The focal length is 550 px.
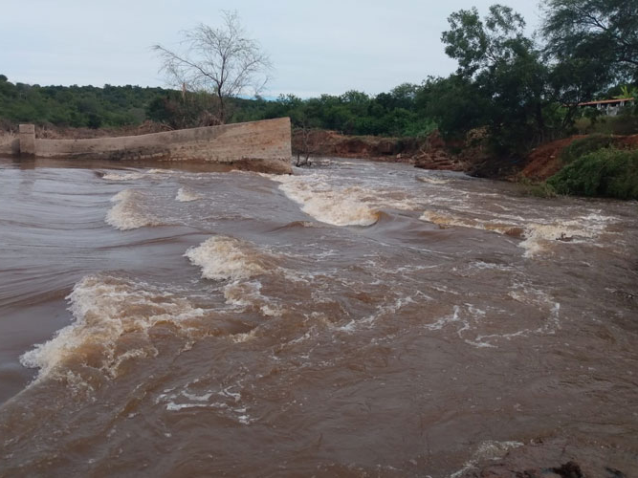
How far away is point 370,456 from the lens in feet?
10.8

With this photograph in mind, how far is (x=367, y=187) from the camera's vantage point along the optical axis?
60.2 ft

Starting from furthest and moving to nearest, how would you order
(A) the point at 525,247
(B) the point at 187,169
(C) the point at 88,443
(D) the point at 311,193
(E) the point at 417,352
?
(B) the point at 187,169 > (D) the point at 311,193 > (A) the point at 525,247 > (E) the point at 417,352 > (C) the point at 88,443

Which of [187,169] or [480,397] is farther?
[187,169]

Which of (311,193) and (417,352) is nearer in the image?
(417,352)

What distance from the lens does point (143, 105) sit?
70837mm

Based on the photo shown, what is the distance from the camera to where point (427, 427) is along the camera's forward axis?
3609 mm

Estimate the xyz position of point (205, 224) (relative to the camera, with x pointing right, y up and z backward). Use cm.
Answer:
(-219, 29, -1053)

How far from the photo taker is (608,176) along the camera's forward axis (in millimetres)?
15912

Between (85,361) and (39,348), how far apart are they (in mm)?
600

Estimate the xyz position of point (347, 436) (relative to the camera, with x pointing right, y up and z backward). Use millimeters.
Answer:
(182, -1256, -3489)

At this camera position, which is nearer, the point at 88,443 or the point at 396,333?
the point at 88,443

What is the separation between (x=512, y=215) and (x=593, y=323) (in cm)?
718

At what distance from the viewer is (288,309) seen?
18.6ft

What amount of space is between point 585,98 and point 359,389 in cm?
2321

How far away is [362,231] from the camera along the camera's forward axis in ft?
34.5

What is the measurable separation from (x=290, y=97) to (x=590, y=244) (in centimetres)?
5841

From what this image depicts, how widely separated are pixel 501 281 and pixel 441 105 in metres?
20.3

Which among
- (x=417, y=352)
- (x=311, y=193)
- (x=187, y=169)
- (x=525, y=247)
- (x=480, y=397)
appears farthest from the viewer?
(x=187, y=169)

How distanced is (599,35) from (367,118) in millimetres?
32329

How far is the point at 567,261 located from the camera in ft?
26.4

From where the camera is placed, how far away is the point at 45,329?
510 centimetres

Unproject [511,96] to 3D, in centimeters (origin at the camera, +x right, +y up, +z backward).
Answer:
(835, 621, -2385)
